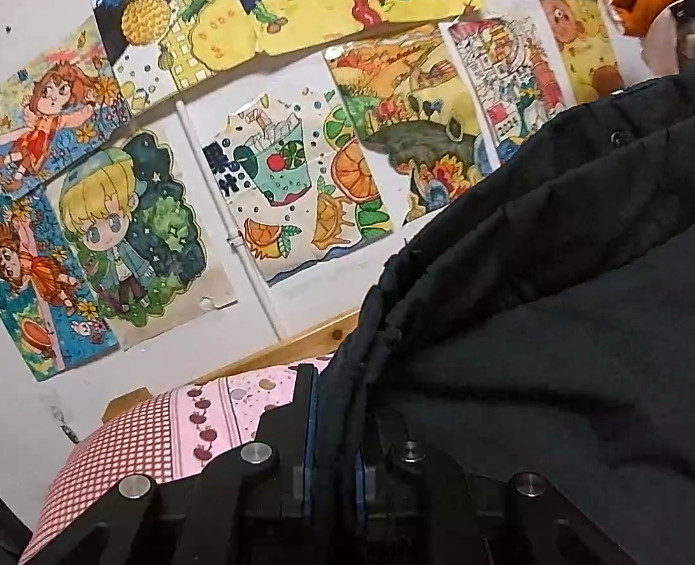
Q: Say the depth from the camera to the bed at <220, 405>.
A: Roughly 42.0 centimetres from the viewpoint.
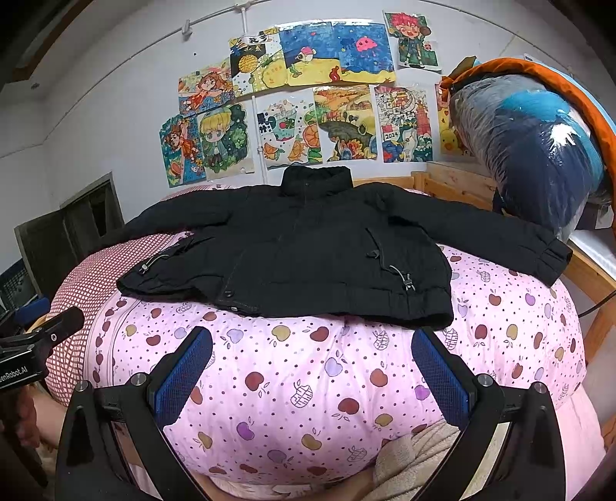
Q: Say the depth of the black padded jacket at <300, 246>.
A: Roughly 36.3 centimetres from the viewpoint.
